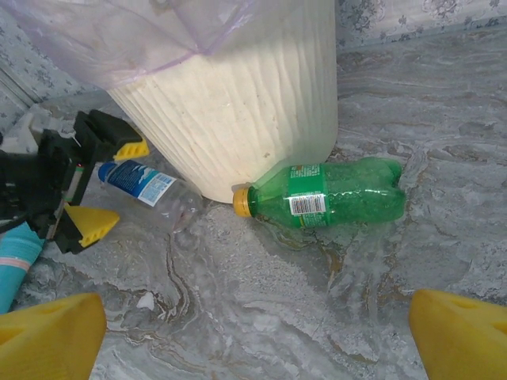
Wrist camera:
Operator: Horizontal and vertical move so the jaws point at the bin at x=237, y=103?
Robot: Left 1.4 cm; up 3.1 cm
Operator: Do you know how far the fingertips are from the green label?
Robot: 19.1 cm
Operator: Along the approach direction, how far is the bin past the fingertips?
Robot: 17.7 cm
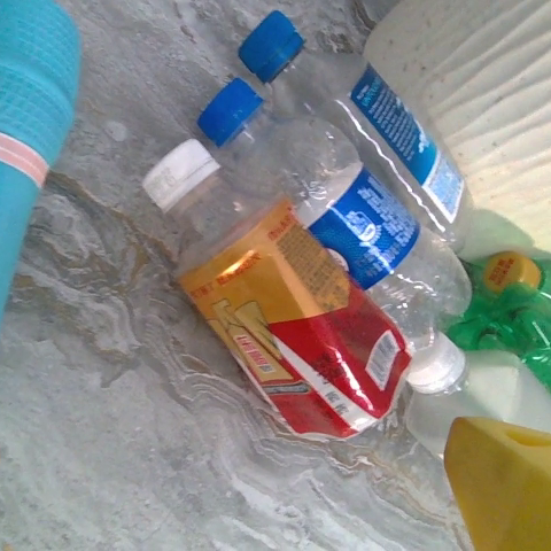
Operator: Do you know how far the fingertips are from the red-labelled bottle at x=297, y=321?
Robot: 8.1 cm
